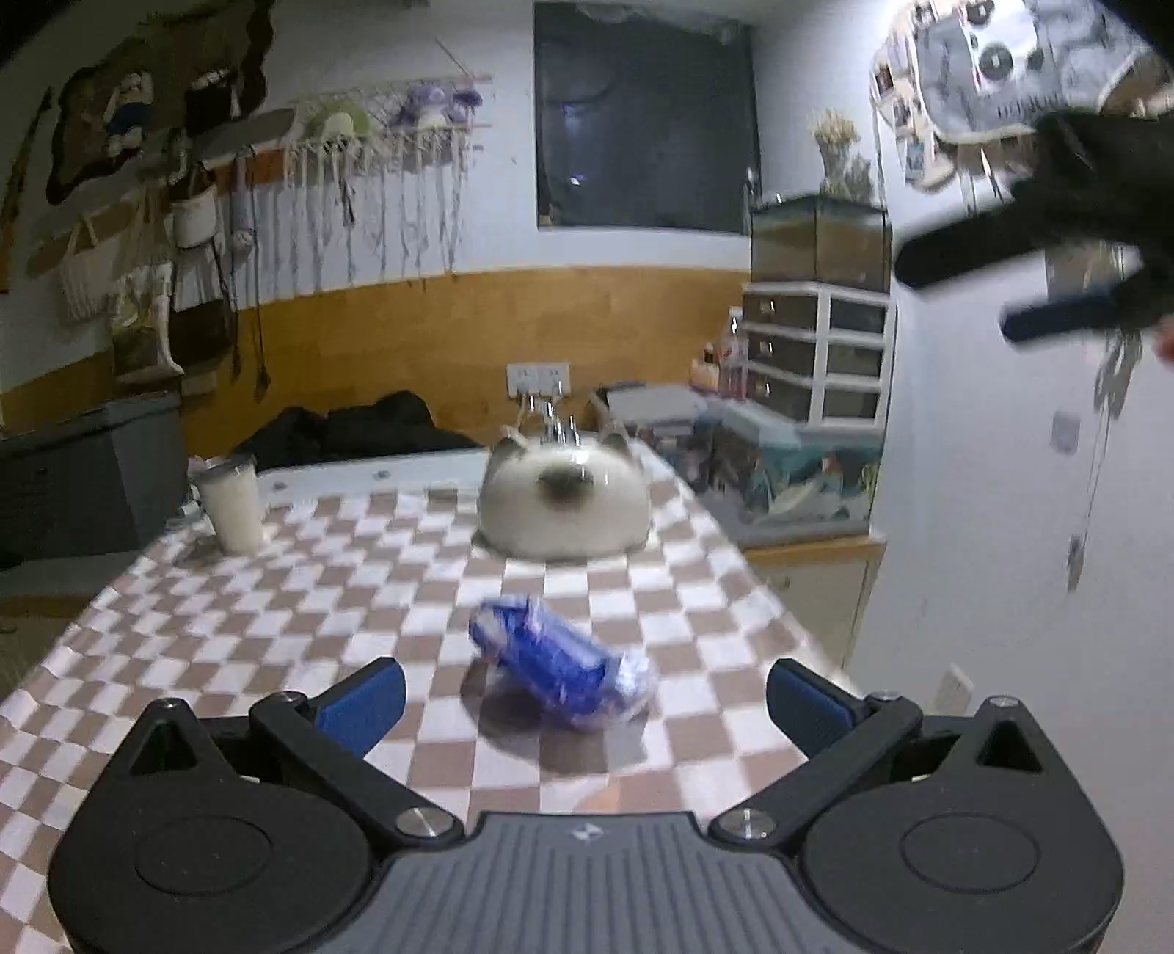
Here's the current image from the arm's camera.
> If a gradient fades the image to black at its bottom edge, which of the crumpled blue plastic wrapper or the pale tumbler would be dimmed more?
the crumpled blue plastic wrapper
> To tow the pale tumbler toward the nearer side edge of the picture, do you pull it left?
yes
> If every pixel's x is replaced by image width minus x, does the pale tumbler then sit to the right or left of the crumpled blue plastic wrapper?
right
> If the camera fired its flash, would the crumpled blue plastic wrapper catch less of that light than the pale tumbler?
no
